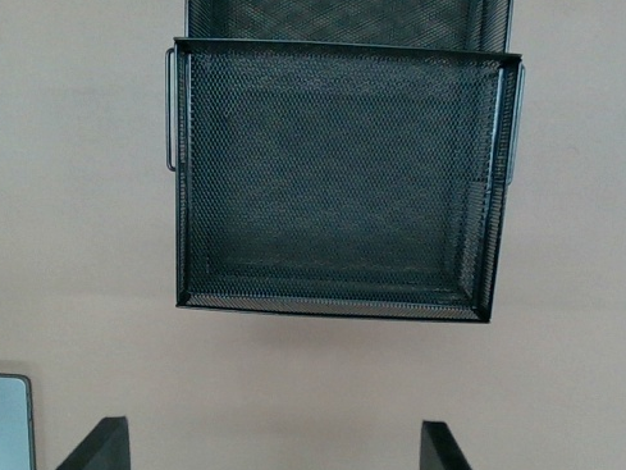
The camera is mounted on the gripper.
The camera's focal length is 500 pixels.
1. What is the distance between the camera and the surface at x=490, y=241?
Around 0.389 meters.
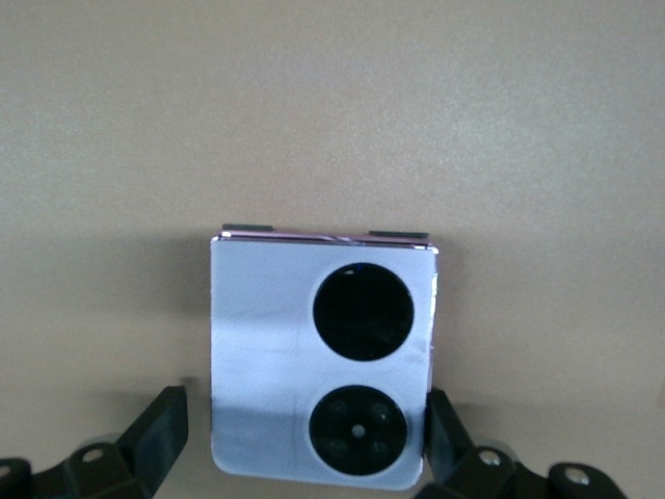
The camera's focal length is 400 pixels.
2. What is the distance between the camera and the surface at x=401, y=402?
Around 0.129 meters.
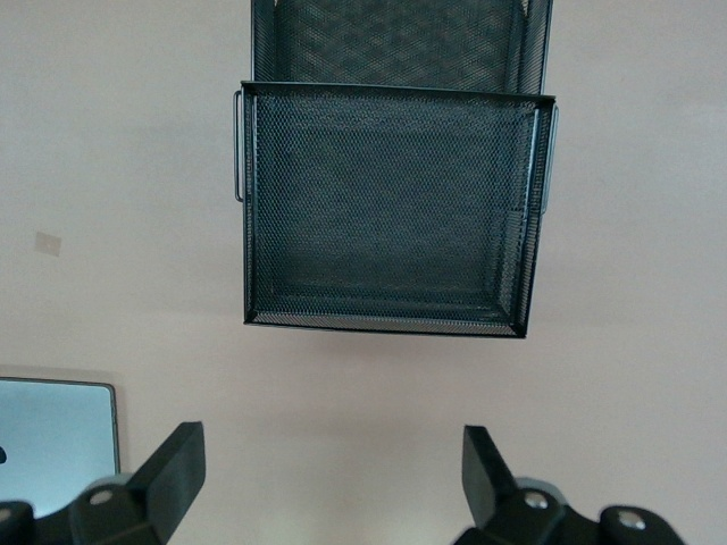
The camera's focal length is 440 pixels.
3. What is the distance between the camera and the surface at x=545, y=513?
Around 0.099 meters.
